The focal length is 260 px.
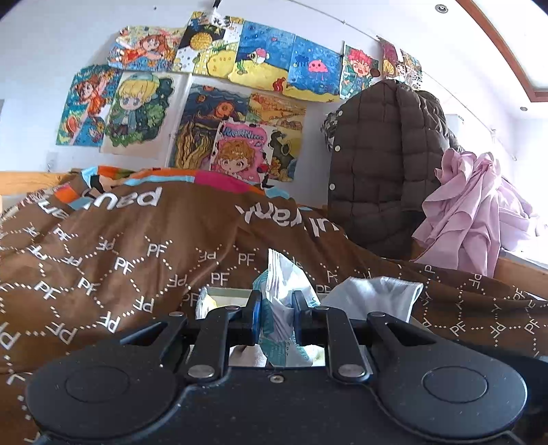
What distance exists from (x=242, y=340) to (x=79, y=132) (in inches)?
45.68

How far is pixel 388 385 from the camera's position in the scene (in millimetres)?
51

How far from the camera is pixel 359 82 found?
3.668 ft

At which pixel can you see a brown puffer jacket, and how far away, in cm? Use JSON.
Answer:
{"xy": [384, 164], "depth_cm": 74.3}

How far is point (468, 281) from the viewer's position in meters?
0.406

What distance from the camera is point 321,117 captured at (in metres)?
1.094

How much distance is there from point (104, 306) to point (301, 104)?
109.2 centimetres

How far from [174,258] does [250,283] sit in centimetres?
14.6

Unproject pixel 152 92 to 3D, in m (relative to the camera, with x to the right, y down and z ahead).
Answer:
(-0.513, -0.593, 0.844)

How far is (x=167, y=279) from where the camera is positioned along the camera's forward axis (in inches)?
15.65

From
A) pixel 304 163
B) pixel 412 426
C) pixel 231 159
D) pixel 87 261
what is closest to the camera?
pixel 412 426

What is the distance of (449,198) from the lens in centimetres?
54.6

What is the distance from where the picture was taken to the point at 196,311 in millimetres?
342

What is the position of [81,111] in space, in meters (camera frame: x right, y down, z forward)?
(-0.831, -0.530, 0.750)

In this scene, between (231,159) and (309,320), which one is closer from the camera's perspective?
(309,320)

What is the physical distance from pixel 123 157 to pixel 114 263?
72.7 cm

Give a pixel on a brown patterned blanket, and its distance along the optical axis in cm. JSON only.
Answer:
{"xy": [137, 240], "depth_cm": 41.5}

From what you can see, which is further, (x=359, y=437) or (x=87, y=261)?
(x=87, y=261)

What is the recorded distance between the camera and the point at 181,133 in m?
0.921
